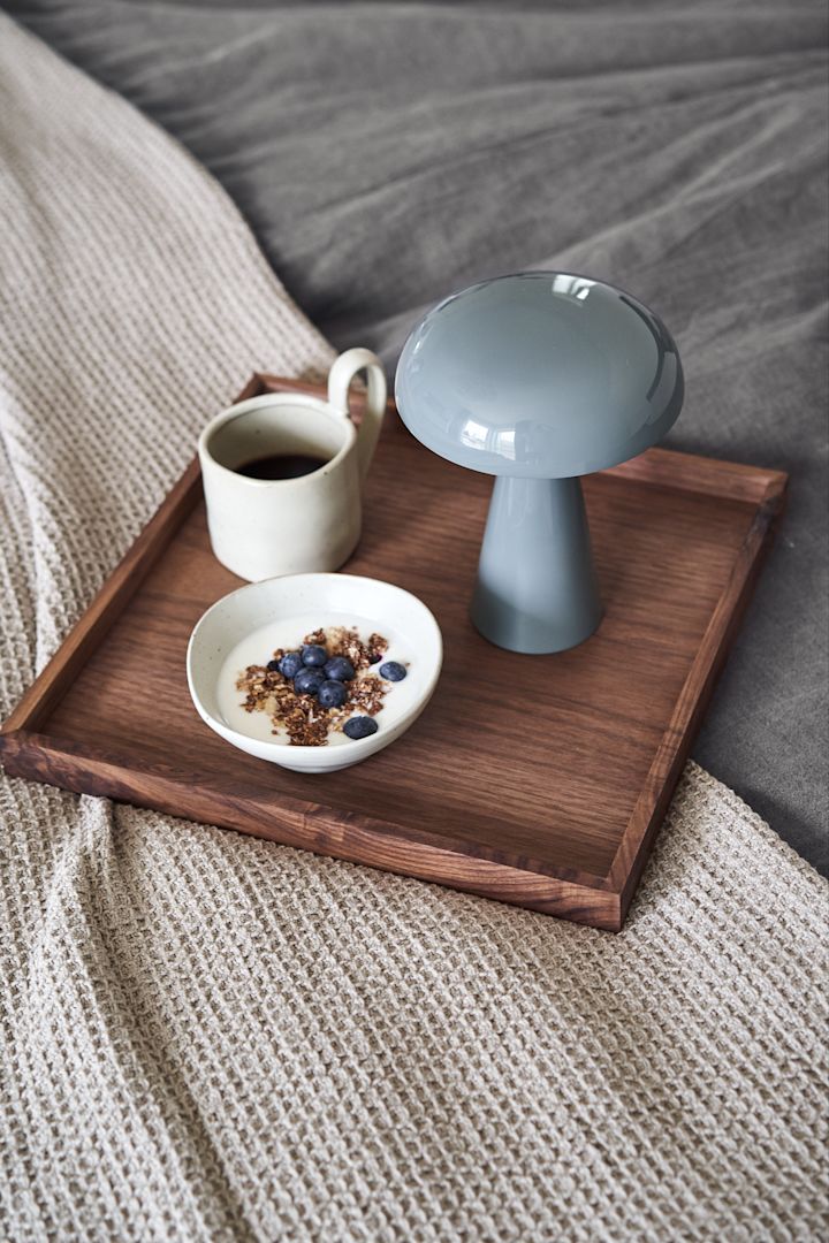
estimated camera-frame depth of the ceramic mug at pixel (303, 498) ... 109.7 centimetres
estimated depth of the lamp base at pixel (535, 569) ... 107.3 centimetres
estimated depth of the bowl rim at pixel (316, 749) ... 98.9 centimetres
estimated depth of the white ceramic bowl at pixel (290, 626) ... 108.6 centimetres
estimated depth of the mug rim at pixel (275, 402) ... 114.7 centimetres
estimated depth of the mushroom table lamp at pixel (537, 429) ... 96.8 centimetres
